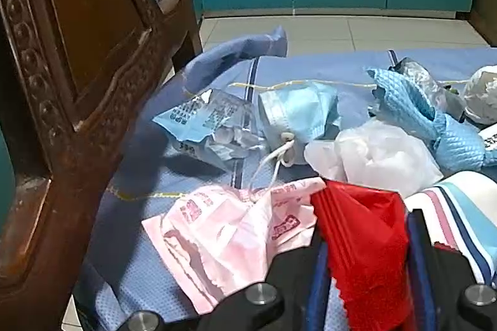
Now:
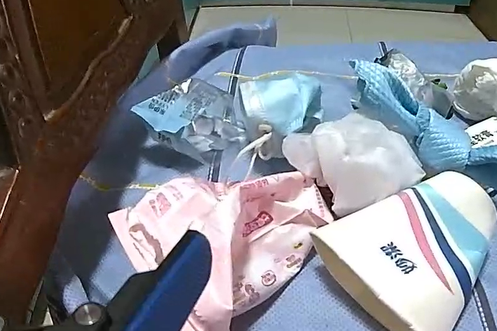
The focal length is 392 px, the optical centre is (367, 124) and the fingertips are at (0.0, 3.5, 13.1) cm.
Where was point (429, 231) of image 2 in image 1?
[455, 228]
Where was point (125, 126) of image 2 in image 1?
[144, 136]
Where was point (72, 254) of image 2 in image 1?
[100, 263]
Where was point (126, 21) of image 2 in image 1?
[145, 33]
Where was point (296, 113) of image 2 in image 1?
[317, 121]
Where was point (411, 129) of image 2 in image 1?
[428, 133]
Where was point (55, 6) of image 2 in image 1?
[79, 18]
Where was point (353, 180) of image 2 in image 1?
[376, 183]
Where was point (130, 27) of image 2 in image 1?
[149, 39]
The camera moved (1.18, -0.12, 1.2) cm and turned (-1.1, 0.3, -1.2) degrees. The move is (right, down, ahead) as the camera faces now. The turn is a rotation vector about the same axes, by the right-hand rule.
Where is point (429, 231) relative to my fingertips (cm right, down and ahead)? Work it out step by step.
Match in image 1: (455, 228)
Lens distortion: too large to triangulate
Depth by eye ≈ 20.3 cm
Right of the camera ≈ 3.3 cm
Down from the camera ≈ 5.7 cm
Offset = (right, down, depth) − fingertips = (3.3, 5.7, 20.3) − (0.0, 3.5, 13.1) = (3.3, 2.2, 7.2) cm
If I closed now, would that point be between the fingertips? no
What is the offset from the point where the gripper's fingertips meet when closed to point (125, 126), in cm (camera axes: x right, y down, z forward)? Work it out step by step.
Match in image 1: (144, 136)
Lens distortion: too large to triangulate
Depth by eye ≈ 29.4 cm
Right of the camera ≈ -21.0 cm
Down from the camera ≈ 0.1 cm
Offset = (right, down, depth) − fingertips = (-21.0, 0.1, 29.4) − (0.0, 3.5, 13.1) = (-21.0, -3.4, 16.3) cm
If I closed now, would that point be between the fingertips? no
